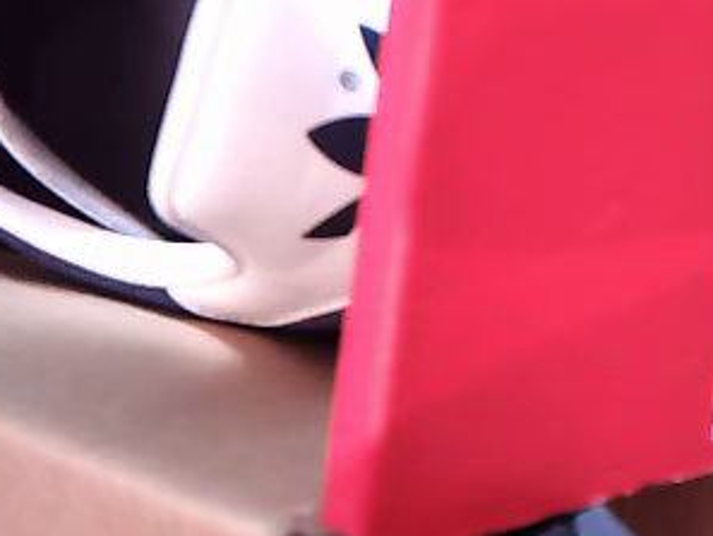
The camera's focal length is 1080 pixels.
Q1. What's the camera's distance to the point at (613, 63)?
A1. 108 millimeters

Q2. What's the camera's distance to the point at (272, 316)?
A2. 165 millimeters

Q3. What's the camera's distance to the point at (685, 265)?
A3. 127 millimeters

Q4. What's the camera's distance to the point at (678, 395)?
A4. 130 millimeters

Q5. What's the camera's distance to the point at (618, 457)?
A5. 121 millimeters

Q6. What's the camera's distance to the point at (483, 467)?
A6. 102 millimeters

